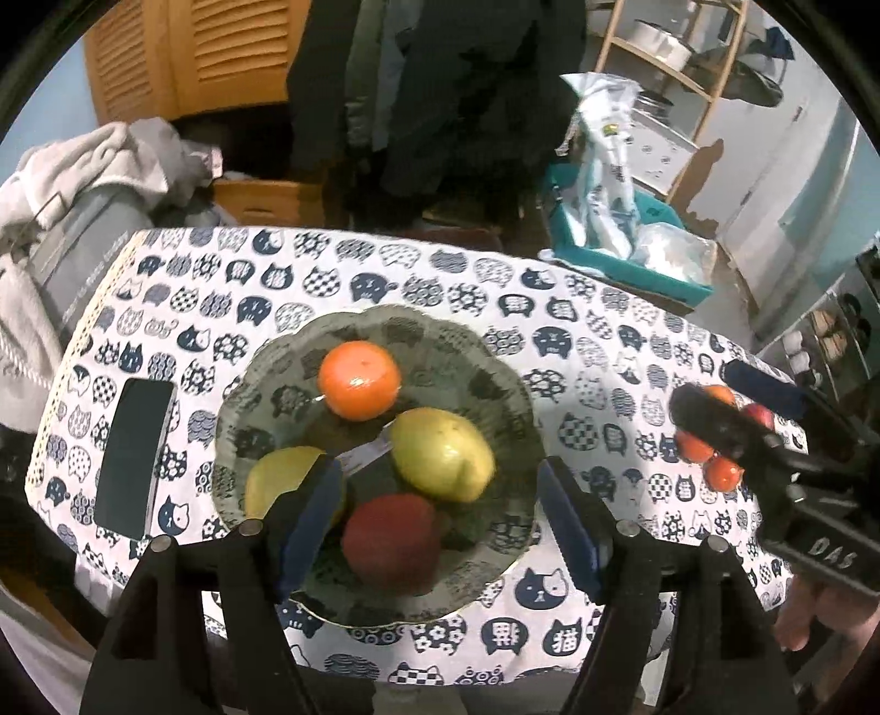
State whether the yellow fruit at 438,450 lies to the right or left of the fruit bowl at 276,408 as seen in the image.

right

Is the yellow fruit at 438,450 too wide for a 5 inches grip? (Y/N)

N.

